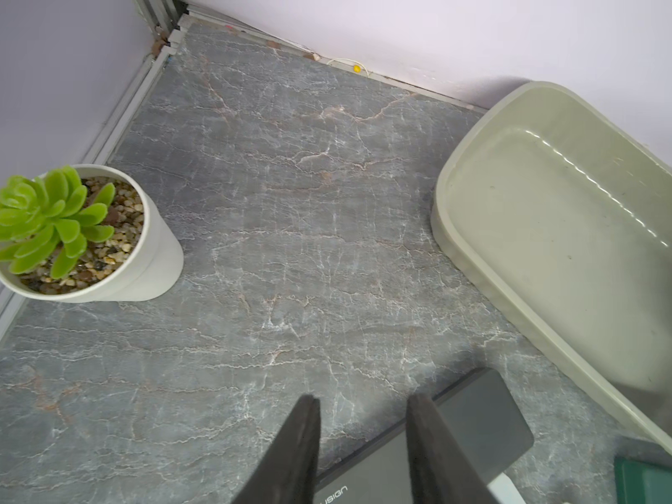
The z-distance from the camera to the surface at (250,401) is 0.260 metres.
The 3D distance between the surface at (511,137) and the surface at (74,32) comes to 0.513 metres.
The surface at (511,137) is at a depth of 0.357 metres.
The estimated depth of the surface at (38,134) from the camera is 0.310 metres.
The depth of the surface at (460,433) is 0.241 metres.
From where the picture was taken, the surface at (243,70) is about 0.367 metres away.
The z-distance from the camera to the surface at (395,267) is 0.304 metres.
